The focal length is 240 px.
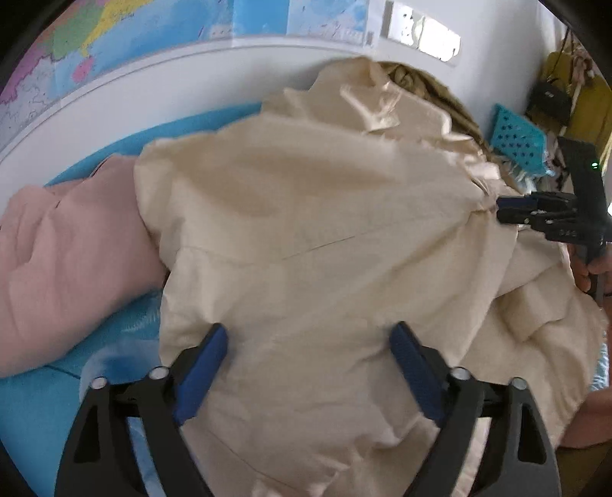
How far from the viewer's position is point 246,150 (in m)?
0.139

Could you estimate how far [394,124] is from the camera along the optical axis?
0.236 m

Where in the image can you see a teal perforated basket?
(516, 138)

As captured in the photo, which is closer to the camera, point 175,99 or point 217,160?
point 217,160

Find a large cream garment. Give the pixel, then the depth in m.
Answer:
(306, 229), 0.135 m

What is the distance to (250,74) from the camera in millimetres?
235

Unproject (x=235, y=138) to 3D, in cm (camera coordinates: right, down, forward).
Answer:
(-4.9, -8.3, 13.8)

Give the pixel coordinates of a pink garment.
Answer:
(65,260)

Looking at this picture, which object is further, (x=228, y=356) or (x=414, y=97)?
(x=414, y=97)

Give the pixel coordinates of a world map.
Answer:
(115, 38)

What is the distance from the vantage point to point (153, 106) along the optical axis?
204 millimetres

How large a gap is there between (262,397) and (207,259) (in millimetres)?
76

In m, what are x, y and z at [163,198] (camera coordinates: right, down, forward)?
(-0.095, -0.042, 0.130)

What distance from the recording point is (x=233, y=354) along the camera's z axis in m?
0.105

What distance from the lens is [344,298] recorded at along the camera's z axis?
116 mm

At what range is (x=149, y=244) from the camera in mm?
133

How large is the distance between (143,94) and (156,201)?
0.668ft

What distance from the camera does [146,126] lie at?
21.9cm

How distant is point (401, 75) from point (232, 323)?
1.353 feet

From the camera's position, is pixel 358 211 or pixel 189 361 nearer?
pixel 189 361

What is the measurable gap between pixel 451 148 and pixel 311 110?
21.0 centimetres
